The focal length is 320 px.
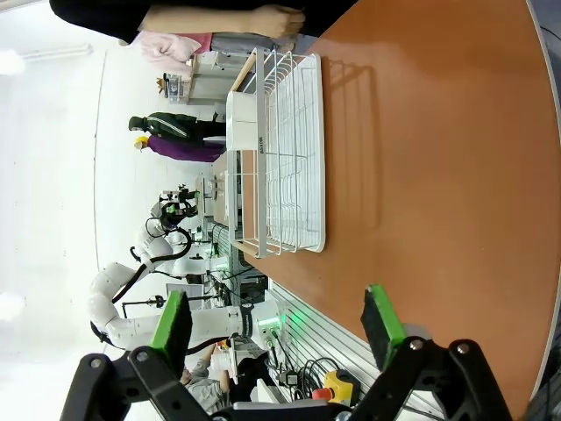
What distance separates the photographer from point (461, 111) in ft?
1.047

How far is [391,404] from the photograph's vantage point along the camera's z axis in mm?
88

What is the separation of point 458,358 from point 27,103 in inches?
205.69

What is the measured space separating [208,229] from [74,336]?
2543mm

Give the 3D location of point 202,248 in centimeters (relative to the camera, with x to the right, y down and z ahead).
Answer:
(-76.4, 30.2, 301.6)

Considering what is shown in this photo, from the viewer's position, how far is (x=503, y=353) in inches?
10.12

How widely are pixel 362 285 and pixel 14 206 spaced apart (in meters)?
4.755

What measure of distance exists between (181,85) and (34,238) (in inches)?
120.32

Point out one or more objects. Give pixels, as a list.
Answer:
- rack [285,159]

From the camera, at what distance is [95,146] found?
151.51 inches

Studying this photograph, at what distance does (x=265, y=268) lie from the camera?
1.030 m

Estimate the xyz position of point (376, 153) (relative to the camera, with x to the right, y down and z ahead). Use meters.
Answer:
(0.149, -0.099, 0.482)

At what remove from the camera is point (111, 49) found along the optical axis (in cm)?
387.6

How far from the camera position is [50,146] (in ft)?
11.676

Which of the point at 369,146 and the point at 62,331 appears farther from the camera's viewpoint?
the point at 62,331

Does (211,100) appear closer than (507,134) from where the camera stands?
No

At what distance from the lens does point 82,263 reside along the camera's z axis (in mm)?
3766

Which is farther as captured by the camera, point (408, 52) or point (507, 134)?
point (408, 52)
